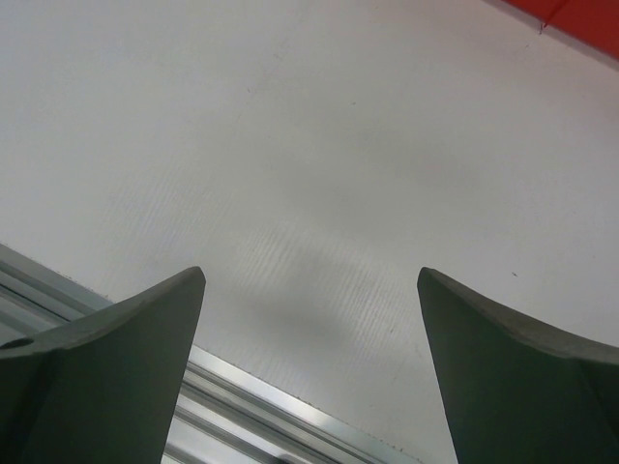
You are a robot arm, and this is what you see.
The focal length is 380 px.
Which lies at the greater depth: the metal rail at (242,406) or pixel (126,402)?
the metal rail at (242,406)
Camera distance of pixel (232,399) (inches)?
around 12.5 in
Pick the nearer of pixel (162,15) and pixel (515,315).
pixel (515,315)
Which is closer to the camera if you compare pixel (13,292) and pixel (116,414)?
pixel (116,414)
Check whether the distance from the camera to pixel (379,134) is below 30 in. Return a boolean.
true
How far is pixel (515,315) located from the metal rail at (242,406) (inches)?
around 10.8 in
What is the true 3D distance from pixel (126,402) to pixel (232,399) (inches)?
around 9.7 in
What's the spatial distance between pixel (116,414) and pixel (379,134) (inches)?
around 12.4 in
